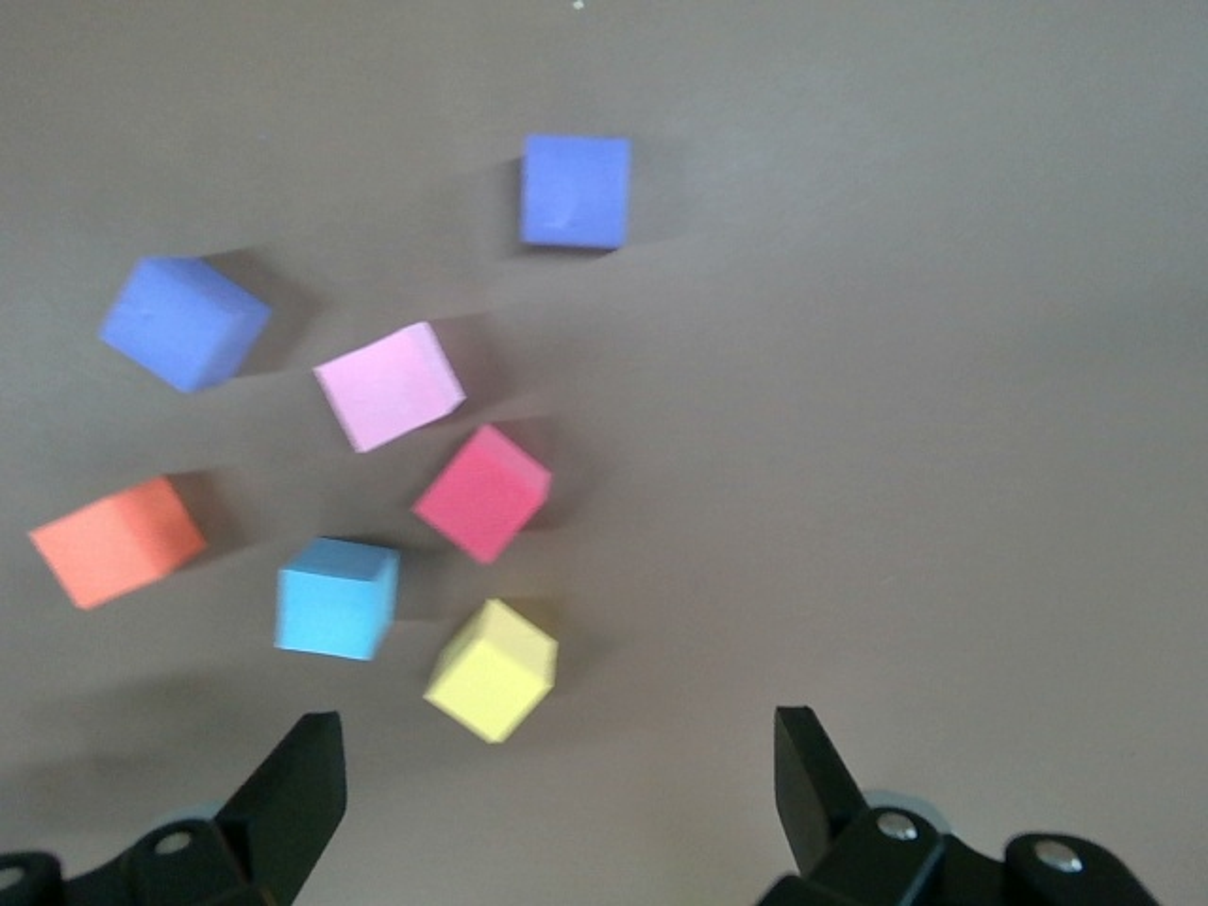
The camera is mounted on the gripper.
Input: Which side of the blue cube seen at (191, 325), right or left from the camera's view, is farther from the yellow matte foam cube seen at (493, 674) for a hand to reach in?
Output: left
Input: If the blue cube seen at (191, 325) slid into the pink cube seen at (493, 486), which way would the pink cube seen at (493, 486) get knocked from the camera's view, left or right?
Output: right
